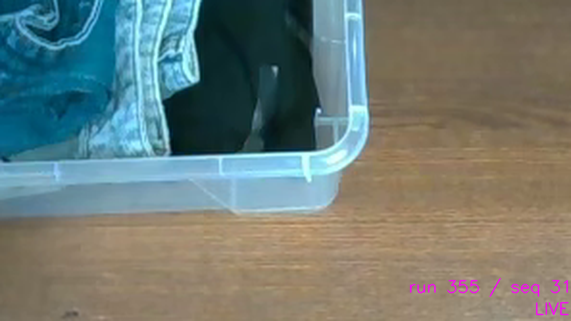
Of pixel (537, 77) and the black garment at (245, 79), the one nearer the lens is the black garment at (245, 79).
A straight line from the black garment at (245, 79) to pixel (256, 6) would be 5cm long.
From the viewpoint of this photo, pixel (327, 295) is 42cm away.
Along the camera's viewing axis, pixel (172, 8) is 38cm out.
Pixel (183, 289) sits 43cm from the camera.
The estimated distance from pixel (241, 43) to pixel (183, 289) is 17cm.
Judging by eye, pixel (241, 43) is 39cm from the camera.
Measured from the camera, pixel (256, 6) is 41cm away.
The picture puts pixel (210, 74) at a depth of 38cm.
